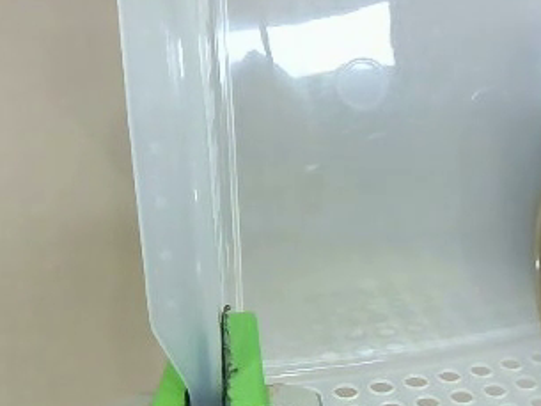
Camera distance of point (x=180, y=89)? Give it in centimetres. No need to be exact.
11
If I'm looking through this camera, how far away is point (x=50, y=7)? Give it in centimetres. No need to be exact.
21
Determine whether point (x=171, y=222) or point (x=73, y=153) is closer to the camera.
point (x=171, y=222)
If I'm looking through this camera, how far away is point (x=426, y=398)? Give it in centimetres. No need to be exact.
22
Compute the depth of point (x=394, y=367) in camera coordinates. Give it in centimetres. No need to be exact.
24
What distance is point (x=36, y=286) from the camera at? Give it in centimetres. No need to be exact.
25
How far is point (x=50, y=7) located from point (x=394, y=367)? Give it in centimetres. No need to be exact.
19
